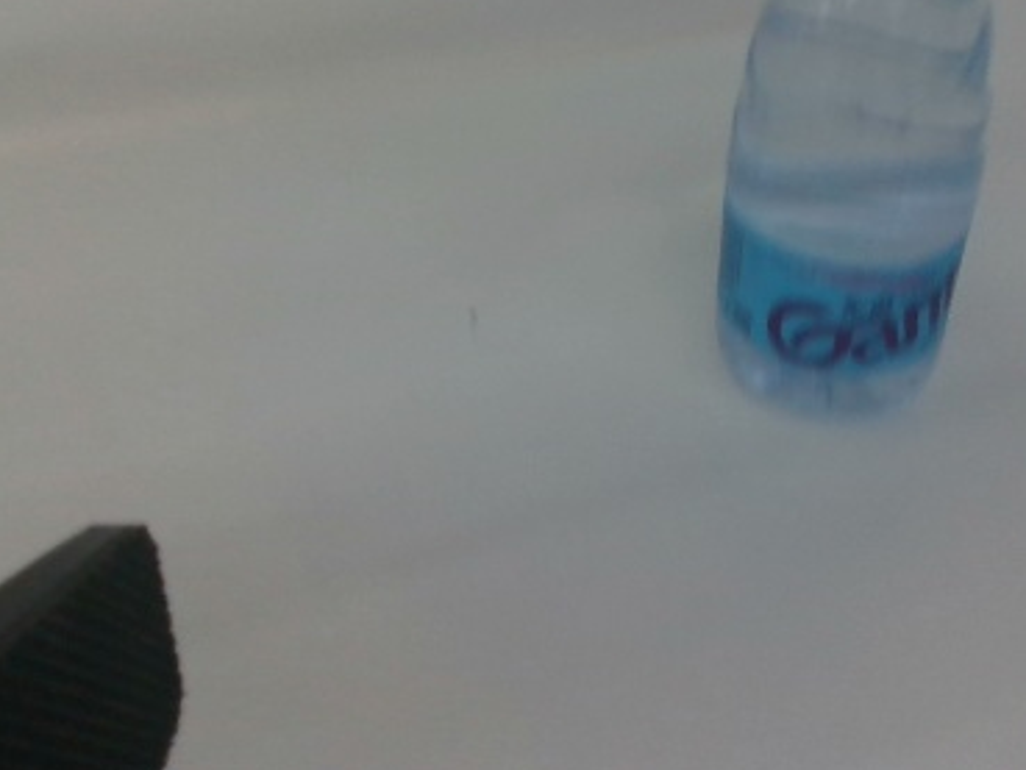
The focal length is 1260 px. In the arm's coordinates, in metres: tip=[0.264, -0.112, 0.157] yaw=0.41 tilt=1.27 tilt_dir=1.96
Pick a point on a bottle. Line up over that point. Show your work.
Bottle: pixel (860, 120)
Where the gripper would land: below the picture
Error right in the picture ≈ 0.059 m
Error up in the picture ≈ 0.178 m
Picture right, in the arm's axes = (cos(yaw), sin(yaw)) = (cos(0.41), sin(0.41)) = (0.917, 0.399)
Picture up, in the arm's axes = (-sin(yaw), cos(yaw)) = (-0.399, 0.917)
Move = error right × picture right + error up × picture up = 0.059 × (0.917, 0.399) + 0.178 × (-0.399, 0.917) = (-0.017, 0.187) m
New position = tip + move = (0.264, -0.112) + (-0.017, 0.187) = (0.247, 0.075) m
Distance to move = √((-0.017)² + 0.187²) = 0.188 m
Lined up already (within 0.02 m)? 0.188 ≥ 0.02, so no
